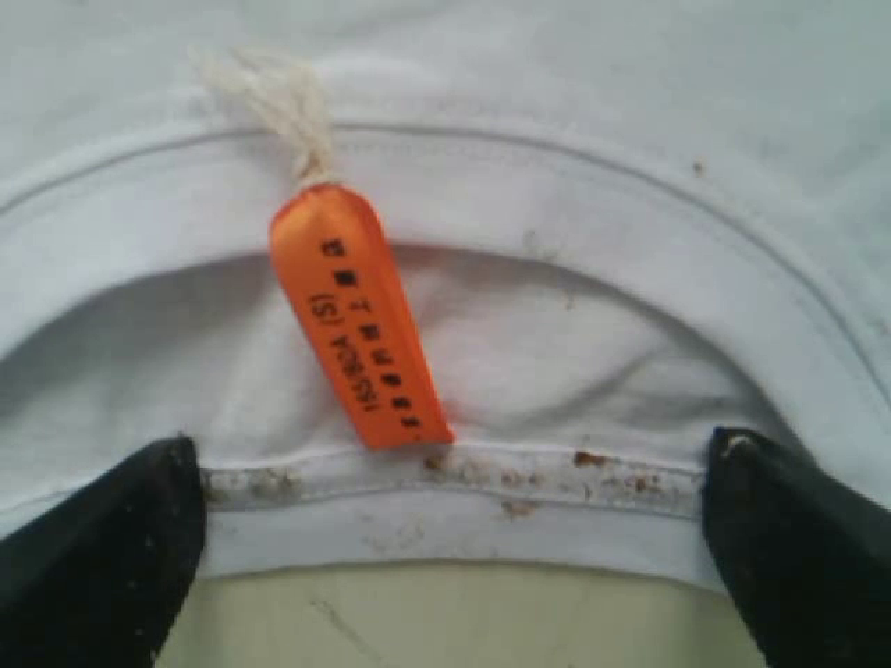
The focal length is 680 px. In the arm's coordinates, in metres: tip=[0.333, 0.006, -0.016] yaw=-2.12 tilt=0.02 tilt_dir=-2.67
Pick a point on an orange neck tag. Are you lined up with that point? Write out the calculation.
Orange neck tag: at (359, 319)
Where the gripper would land: (451, 474)
Error right in the image ~ -0.015 m
Error up in the image ~ 0.036 m
Image right, in the arm's axes = (cos(yaw), sin(yaw)) = (cos(-2.12), sin(-2.12)) = (-0.522, -0.853)
Image up, in the arm's axes = (-sin(yaw), cos(yaw)) = (0.853, -0.522)
Move = error right * image right + error up * image up = -0.015 * (-0.522, -0.853) + 0.036 * (0.853, -0.522) = (0.039, -0.006) m
New position = tip + move = (0.333, 0.006) + (0.039, -0.006) = (0.372, 0.000) m
Length of the move = sqrt(0.039**2 + (-0.006)**2) = 0.039 m
Lined up (within 0.02 m)? 0.039 >= 0.02, so no
